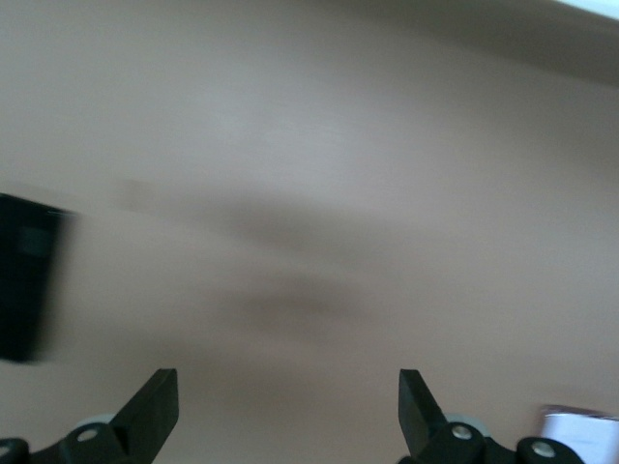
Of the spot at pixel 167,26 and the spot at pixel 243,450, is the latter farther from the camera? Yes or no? Yes.
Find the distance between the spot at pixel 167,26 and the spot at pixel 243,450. 16.8 in.
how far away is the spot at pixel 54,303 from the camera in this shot 14.4 in.
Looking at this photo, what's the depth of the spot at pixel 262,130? 13.6 in.
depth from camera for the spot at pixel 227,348 15.0 in.
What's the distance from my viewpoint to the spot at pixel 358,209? 14.3 in.
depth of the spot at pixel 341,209 14.3 in.
